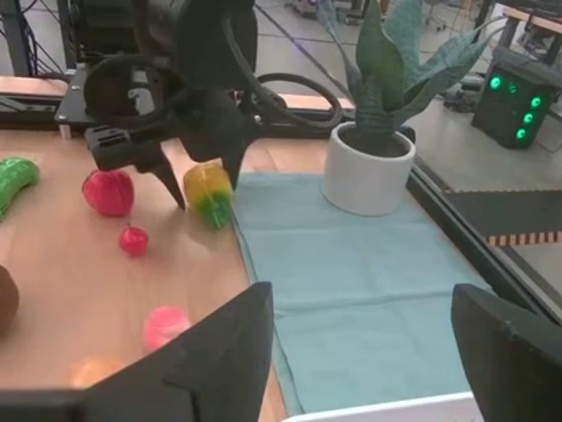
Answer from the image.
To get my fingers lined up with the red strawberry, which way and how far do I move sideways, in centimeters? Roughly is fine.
Left 20 cm.

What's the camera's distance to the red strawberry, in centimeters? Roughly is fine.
41 cm.

